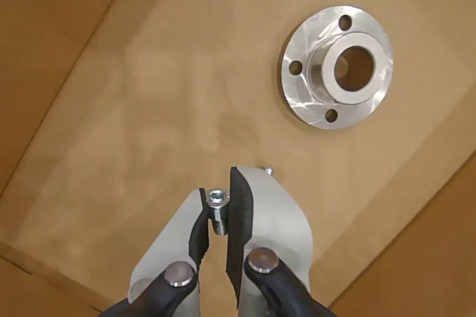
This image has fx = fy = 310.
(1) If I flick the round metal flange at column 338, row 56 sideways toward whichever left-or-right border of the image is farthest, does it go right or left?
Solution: left
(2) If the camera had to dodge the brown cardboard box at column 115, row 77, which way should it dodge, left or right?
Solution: right
